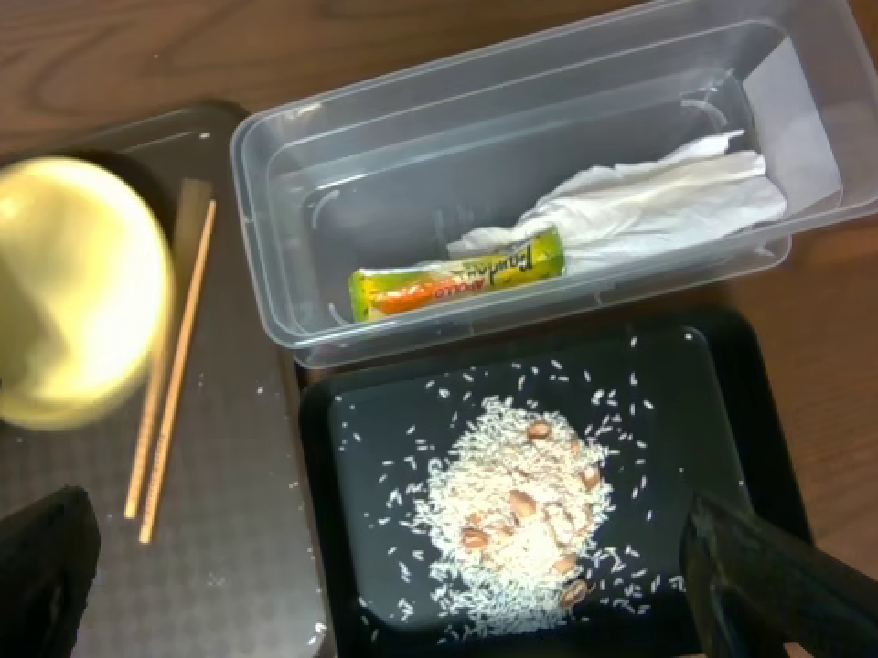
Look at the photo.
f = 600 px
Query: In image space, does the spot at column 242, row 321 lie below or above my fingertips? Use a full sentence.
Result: In the image, the spot at column 242, row 321 is above the fingertips.
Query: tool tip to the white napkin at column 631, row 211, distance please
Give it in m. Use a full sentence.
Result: The distance separating the white napkin at column 631, row 211 from the fingertips is 0.327 m.
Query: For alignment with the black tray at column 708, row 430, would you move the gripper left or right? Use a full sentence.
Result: Compared with the jaws, the black tray at column 708, row 430 is off to the right.
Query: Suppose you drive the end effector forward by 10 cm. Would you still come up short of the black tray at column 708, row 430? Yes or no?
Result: Yes
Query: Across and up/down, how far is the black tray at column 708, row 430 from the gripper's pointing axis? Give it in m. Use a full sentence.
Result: Aligning the claw with the black tray at column 708, row 430 in the gripper's frame takes 0.199 m right and 0.137 m down.
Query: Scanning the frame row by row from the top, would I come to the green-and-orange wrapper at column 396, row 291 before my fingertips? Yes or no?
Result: Yes.
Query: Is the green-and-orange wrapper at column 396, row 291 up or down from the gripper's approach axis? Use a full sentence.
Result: In the end effector's frame, the vertical direction toward the green-and-orange wrapper at column 396, row 291 is down.
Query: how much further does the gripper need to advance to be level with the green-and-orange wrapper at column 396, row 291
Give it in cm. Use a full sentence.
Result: Counting only the direction the gripper points, the green-and-orange wrapper at column 396, row 291 is ahead of the jaw tips by 27.4 cm.
